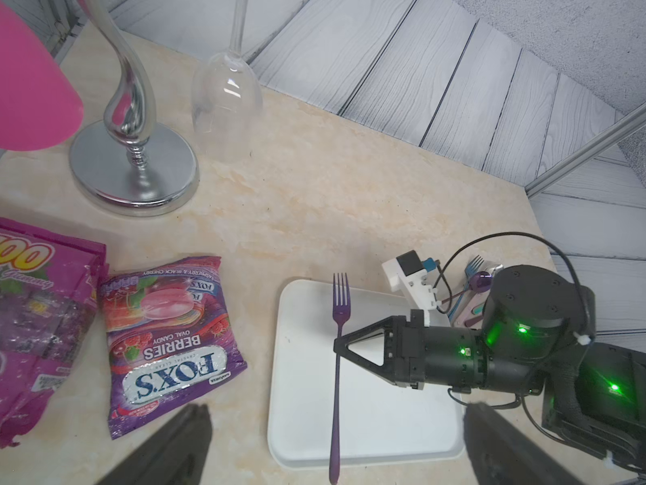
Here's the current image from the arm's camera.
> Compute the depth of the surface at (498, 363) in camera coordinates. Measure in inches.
9.2 inches
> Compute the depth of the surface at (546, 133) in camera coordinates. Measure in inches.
29.6 inches
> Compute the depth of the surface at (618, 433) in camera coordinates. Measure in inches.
7.4 inches
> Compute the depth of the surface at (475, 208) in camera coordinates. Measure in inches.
26.9 inches
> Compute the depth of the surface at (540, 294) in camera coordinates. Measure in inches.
7.9 inches
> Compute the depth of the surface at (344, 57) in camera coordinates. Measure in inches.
22.6 inches
